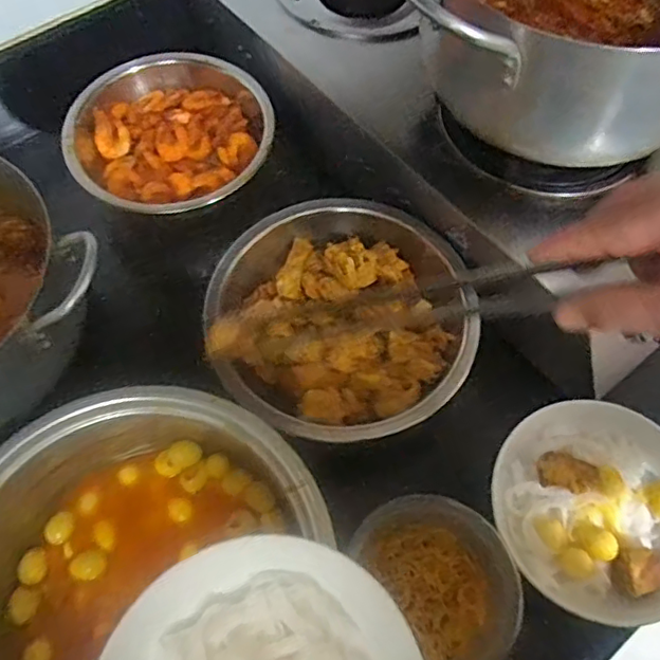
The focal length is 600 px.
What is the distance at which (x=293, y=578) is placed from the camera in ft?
1.21

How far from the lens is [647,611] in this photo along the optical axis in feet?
1.48

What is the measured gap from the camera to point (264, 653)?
1.125 feet

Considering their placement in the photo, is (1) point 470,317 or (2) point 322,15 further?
(2) point 322,15

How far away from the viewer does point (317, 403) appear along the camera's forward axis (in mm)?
526

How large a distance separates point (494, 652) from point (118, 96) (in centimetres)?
67.1

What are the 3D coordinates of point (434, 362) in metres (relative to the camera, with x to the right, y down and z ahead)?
(0.093, 0.029, 0.533)

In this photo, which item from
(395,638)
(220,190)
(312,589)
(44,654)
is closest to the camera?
(395,638)

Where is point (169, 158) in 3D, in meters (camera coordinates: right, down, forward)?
(-0.181, -0.194, 0.678)

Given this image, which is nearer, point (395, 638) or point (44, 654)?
point (395, 638)

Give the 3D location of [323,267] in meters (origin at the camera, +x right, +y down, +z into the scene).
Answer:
(-0.007, -0.062, 0.591)

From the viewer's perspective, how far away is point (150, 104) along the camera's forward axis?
68.2cm

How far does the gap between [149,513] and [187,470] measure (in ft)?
0.16

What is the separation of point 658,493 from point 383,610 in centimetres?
29.0

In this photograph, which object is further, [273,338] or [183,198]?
[183,198]

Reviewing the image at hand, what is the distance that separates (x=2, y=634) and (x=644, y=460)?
526 millimetres

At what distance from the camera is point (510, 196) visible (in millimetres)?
553

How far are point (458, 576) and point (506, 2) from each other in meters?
0.48

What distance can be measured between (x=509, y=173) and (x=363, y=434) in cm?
27.4

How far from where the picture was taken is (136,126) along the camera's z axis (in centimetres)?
68.6

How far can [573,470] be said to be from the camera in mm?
496

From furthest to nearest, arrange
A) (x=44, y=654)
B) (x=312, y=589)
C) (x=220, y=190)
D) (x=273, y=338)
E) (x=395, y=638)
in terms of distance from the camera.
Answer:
(x=220, y=190)
(x=273, y=338)
(x=44, y=654)
(x=312, y=589)
(x=395, y=638)

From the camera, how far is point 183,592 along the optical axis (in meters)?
0.36
